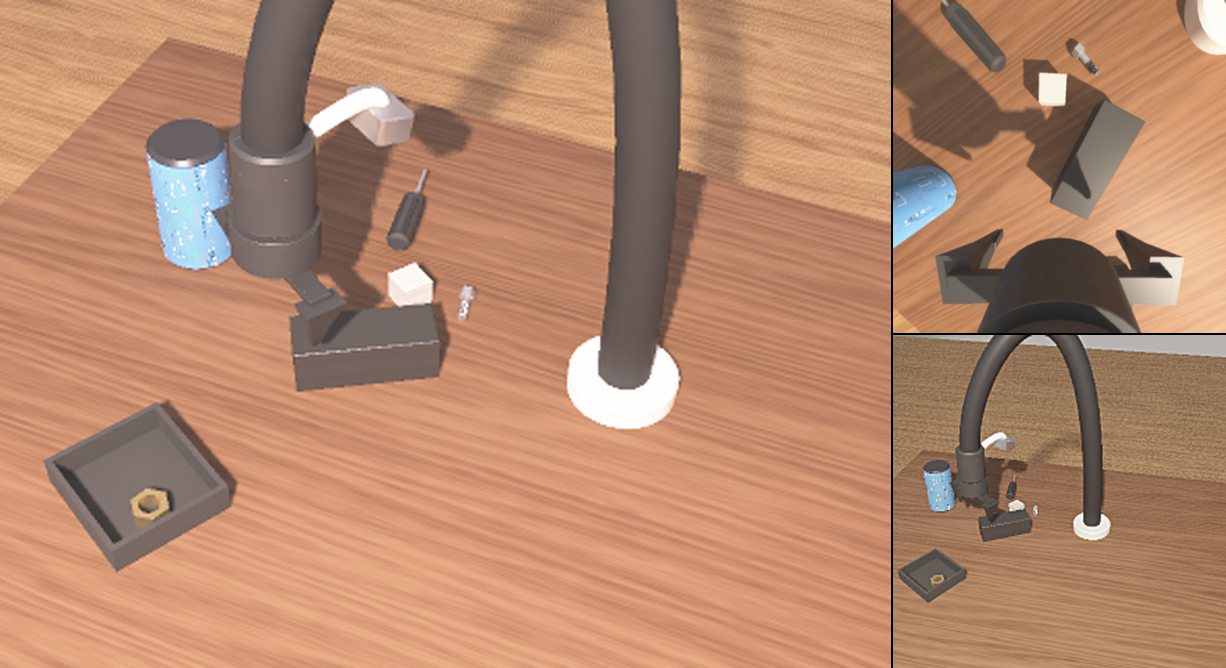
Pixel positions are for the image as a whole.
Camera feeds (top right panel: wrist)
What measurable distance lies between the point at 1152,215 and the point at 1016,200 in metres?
0.188

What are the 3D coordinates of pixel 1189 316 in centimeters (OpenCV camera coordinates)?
(21.4, 24.6, 26.5)

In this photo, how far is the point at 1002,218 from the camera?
226mm

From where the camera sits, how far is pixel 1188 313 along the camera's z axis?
0.263 metres

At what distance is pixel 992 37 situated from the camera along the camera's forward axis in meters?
0.177

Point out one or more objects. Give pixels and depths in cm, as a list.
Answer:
- block (1095, 158): 16.2 cm
- bolt (1084, 58): 17.2 cm
- screwdriver (975, 37): 15.8 cm

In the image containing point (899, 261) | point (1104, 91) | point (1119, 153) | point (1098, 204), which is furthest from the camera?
point (899, 261)

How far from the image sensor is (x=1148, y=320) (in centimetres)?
26.7

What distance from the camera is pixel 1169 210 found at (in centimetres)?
22.2

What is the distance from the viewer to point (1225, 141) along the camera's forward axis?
0.200m

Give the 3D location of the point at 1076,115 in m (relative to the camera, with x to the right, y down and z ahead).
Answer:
(0.020, -0.061, 0.195)

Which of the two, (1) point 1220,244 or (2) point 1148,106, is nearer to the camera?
(2) point 1148,106

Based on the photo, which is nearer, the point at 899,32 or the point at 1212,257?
the point at 899,32

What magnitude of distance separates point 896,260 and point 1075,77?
36.4 cm

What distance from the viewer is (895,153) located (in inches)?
8.14

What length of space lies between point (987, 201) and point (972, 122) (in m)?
0.105

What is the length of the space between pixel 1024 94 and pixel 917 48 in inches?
4.97

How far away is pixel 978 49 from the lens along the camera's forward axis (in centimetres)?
16.1
